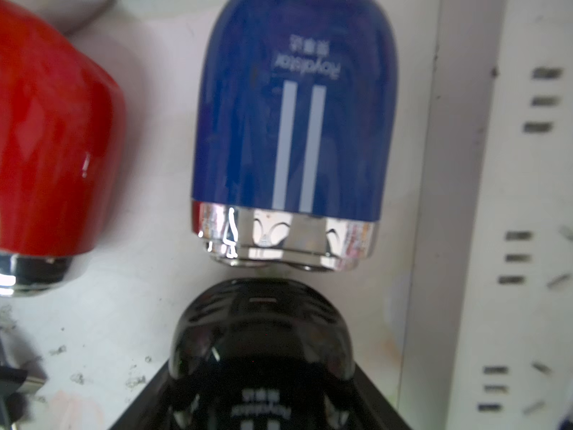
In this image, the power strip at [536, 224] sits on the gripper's right.
